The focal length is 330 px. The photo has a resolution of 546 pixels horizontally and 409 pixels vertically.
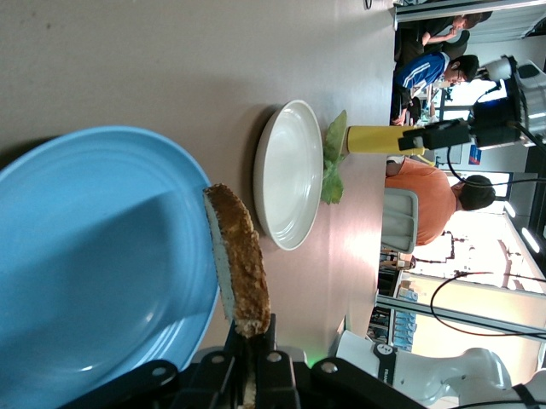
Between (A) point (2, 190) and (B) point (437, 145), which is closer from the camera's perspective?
(A) point (2, 190)

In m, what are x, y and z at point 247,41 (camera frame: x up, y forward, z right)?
(0.180, 0.355, -0.030)

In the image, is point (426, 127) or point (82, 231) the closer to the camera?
point (82, 231)

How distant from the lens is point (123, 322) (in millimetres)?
229

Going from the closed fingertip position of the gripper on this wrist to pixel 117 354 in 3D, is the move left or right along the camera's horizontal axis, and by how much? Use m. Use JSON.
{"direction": "left", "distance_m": 0.098}

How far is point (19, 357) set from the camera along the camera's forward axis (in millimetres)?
171

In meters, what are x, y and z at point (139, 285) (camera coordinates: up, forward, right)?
(-0.057, 0.241, -0.100)

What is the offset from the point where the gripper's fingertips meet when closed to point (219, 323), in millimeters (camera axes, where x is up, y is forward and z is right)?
(-62, 192, -50)

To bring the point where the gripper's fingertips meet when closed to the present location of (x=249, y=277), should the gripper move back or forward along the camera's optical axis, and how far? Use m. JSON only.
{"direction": "back", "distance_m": 0.040}

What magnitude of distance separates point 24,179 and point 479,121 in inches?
24.59

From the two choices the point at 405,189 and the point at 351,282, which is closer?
the point at 351,282

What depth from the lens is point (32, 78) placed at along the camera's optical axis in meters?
0.173

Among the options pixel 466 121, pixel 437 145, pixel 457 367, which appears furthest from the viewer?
pixel 457 367

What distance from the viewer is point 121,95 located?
22.2 centimetres

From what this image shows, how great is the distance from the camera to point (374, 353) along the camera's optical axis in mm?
819

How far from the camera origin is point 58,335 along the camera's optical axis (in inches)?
7.42

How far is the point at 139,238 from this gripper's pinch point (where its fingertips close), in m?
0.121

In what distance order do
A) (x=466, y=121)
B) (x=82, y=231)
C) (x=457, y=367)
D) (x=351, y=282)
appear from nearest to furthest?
(x=82, y=231) → (x=466, y=121) → (x=457, y=367) → (x=351, y=282)

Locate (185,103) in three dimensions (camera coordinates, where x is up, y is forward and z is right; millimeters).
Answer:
(88, 278, -76)

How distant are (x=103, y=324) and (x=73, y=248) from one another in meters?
0.058

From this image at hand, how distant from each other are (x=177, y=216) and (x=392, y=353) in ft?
2.441

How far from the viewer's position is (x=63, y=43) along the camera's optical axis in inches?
7.31

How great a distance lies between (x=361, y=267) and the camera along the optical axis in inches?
43.75

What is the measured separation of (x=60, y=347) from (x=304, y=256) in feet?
1.426

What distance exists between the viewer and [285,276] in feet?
1.682

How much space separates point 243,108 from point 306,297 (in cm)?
39.0

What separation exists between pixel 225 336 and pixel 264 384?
29.3 cm
